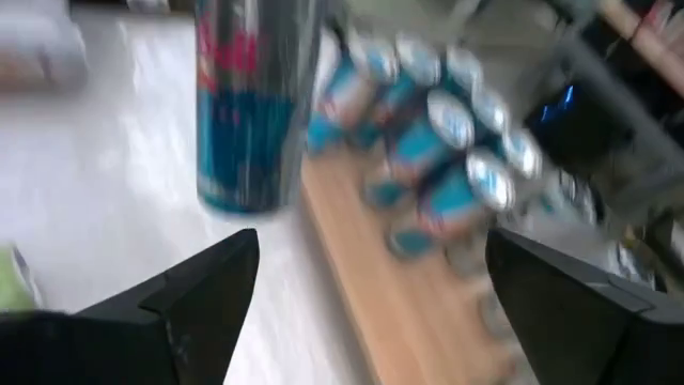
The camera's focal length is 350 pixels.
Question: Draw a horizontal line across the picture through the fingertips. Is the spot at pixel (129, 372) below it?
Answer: yes

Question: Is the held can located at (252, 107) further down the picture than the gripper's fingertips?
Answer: no

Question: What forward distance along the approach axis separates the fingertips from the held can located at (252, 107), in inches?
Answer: 2.5

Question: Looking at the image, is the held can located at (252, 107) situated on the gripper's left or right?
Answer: left

